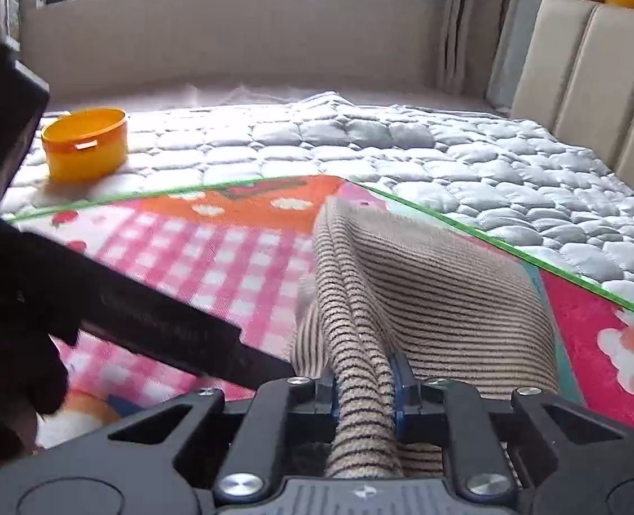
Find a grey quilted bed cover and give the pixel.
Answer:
(416,151)

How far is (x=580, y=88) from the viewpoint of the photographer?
671 millimetres

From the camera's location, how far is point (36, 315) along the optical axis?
12.8 centimetres

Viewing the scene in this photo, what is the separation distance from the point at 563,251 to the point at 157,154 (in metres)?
0.51

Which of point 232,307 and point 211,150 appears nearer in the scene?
point 232,307

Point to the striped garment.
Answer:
(416, 297)

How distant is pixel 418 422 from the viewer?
0.09m

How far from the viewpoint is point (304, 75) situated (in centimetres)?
148.0

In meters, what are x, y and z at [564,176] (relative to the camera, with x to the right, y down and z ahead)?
(0.380, -0.129, 0.562)

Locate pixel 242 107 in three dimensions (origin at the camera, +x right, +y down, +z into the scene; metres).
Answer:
(-0.139, -0.270, 0.722)

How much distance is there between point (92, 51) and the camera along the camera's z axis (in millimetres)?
1253

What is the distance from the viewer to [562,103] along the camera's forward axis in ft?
2.40

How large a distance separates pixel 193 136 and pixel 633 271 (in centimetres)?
60.0

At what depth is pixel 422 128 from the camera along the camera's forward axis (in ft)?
2.08

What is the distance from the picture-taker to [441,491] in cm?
5.3

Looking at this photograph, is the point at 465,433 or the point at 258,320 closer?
the point at 465,433

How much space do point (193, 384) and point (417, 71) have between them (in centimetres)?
163.2

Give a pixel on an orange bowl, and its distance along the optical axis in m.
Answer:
(85, 142), 0.427 m

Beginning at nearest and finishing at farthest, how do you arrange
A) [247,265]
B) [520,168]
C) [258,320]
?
[258,320], [247,265], [520,168]

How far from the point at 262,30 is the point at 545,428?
1593mm
